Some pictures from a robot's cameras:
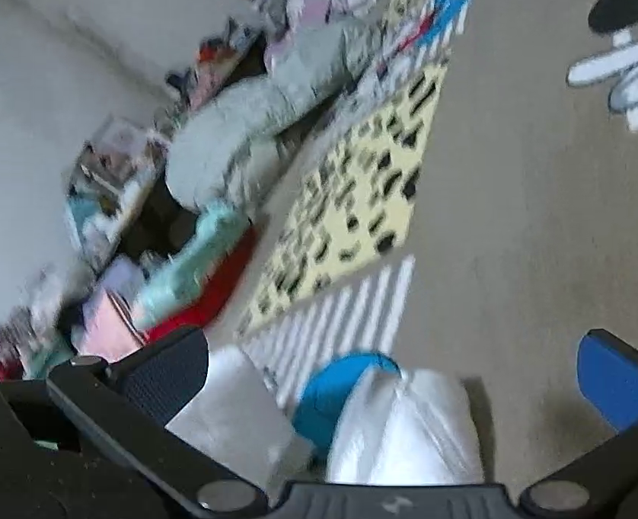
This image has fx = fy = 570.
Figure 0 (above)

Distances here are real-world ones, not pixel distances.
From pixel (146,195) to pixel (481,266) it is 1328 mm.
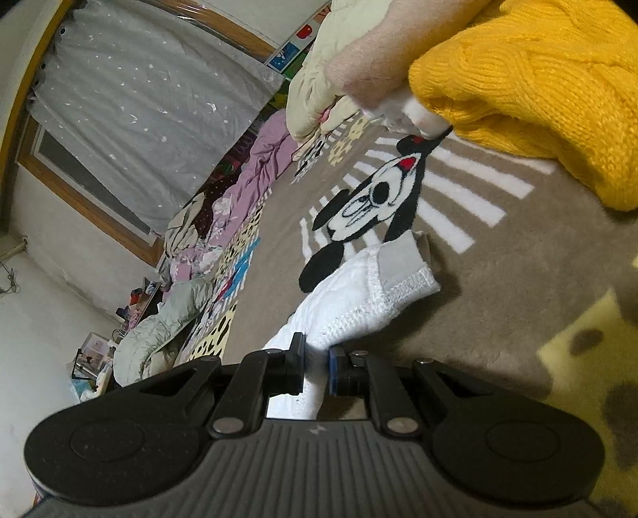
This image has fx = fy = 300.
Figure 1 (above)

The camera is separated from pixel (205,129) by 1325 mm.
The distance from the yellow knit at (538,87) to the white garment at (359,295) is 112 mm.
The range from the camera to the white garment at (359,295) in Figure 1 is 125 mm.
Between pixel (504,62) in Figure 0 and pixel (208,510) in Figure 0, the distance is 400 mm.
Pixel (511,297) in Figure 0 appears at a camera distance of 243 mm.
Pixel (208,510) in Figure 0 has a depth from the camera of 59 mm.
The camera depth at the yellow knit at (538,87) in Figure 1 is 67 mm.
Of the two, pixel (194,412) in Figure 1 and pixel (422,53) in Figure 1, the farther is pixel (422,53) in Figure 1.
